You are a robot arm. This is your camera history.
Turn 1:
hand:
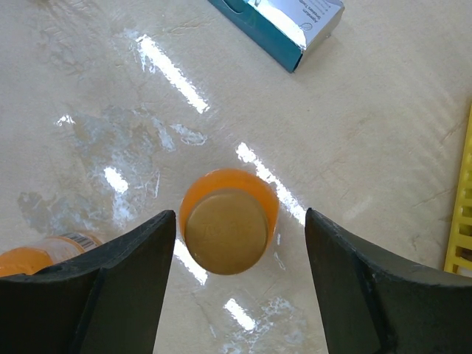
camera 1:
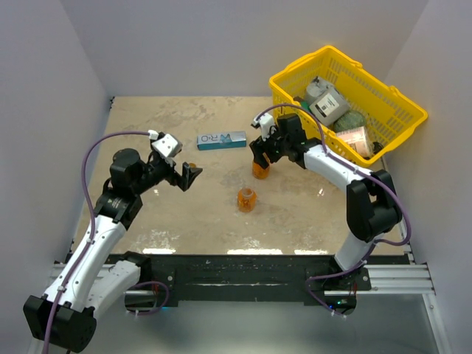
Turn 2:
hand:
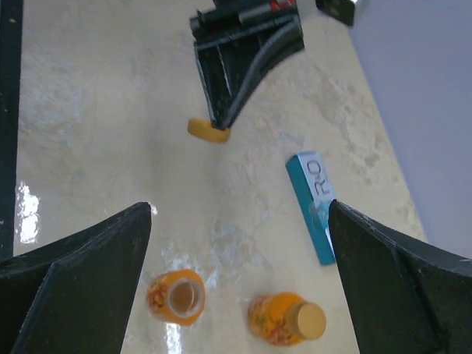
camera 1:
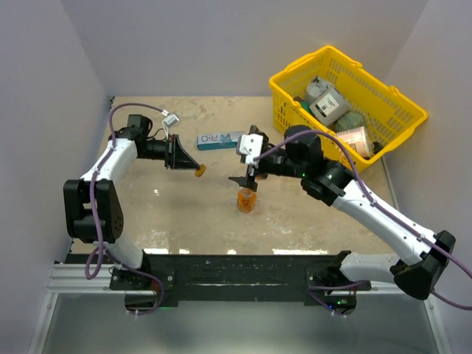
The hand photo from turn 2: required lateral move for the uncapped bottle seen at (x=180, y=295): Left.
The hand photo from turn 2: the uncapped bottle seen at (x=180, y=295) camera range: 31 centimetres.
